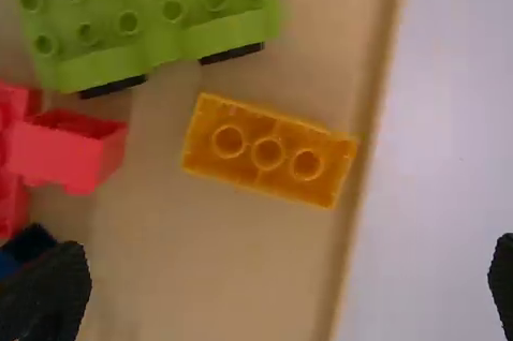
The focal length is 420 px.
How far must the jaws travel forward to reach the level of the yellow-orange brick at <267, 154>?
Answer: About 7.6 cm
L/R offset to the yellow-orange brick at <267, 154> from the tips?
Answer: 0.9 cm to the left
